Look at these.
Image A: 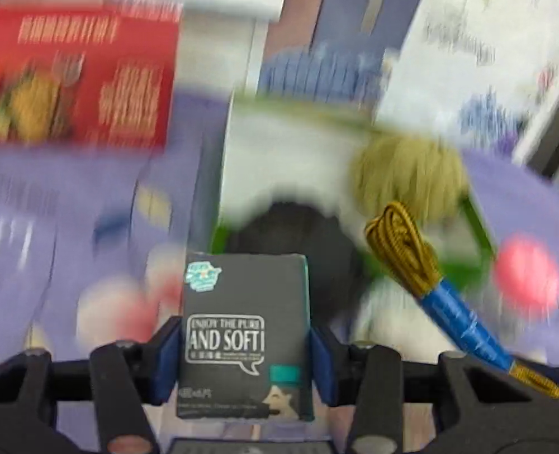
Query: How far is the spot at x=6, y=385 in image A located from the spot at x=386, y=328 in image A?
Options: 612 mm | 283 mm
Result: 283 mm
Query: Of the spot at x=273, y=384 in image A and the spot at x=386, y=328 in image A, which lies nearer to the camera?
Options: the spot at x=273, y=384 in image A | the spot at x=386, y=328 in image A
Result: the spot at x=273, y=384 in image A
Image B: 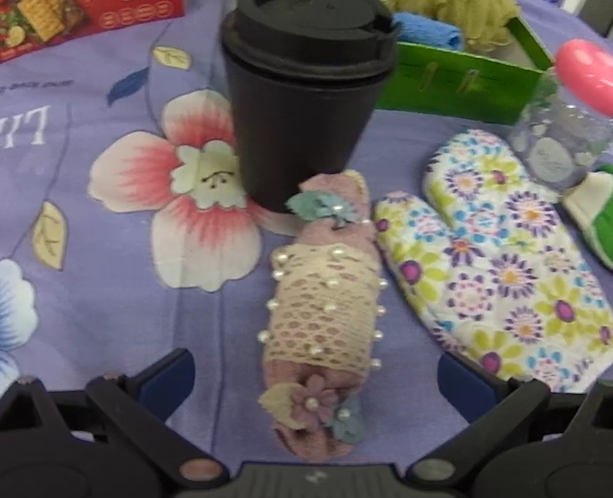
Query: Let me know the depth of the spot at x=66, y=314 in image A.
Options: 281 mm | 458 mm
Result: 281 mm
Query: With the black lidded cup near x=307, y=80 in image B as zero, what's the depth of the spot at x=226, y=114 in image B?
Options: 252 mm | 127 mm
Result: 127 mm
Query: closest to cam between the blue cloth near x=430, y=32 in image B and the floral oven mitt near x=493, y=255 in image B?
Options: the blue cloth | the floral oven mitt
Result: the floral oven mitt
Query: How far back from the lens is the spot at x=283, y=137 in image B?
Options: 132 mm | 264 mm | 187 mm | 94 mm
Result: 187 mm
